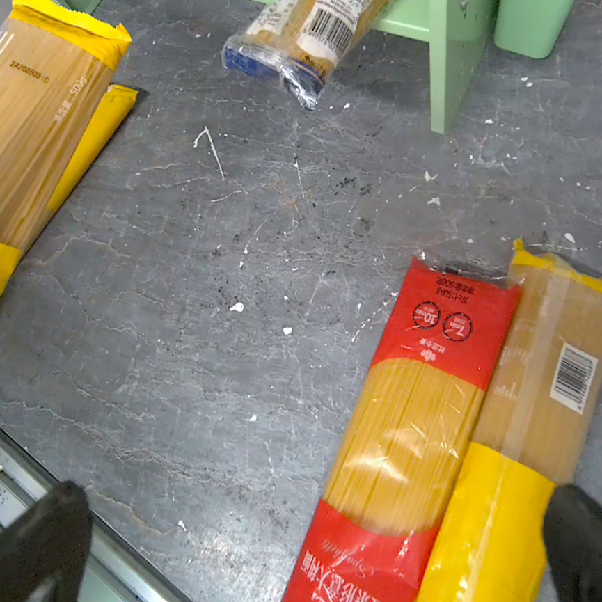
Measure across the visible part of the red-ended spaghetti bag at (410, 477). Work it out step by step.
Actual size ≈ 8.1 cm
Edges: (339, 450), (452, 493)
Apparent size = √((452 − 339)² + (493 − 450)²) = 121 px
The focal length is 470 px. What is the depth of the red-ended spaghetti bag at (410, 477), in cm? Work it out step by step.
Distance from the camera = focal length × actual size / apparent size = 470 × 8.1 / 121 = 31.5 cm
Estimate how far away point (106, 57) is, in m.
0.316
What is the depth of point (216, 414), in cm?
39.1
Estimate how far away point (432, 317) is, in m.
0.356
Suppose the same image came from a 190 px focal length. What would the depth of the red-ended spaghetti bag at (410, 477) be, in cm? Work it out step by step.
Distance from the camera = focal length × actual size / apparent size = 190 × 8.1 / 121 = 12.7 cm
